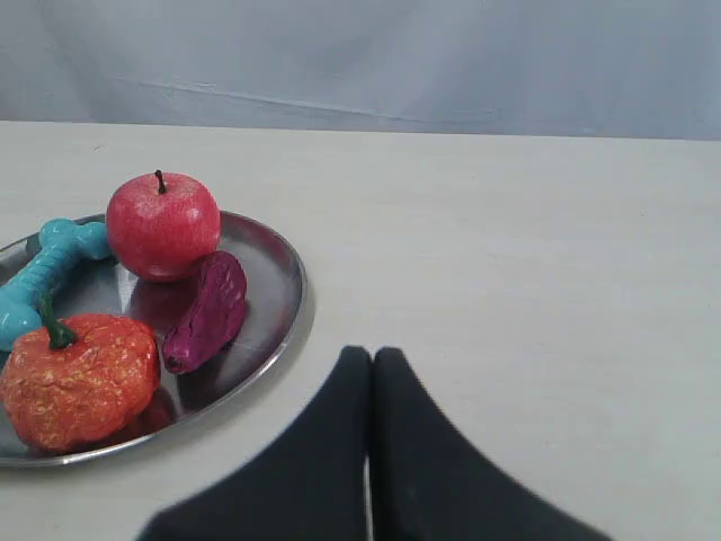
Prompt: tcp to the bone at [44, 277] along the approach axis, how far
In inches, please. Round it. Answer in JSON.
Response: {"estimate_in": 10}

Prompt: Tell me whether the bone at [44, 277] is left or right of the end effector. Answer in JSON.
Response: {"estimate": "left"}

